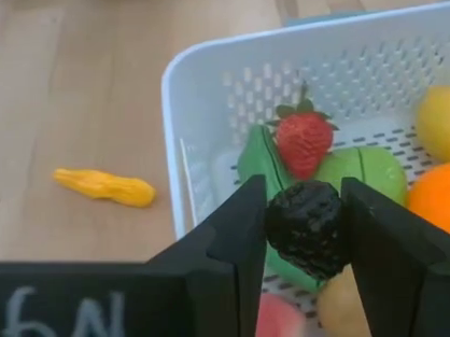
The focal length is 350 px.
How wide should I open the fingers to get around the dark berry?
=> about 20 mm
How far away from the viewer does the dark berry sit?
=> about 89 mm
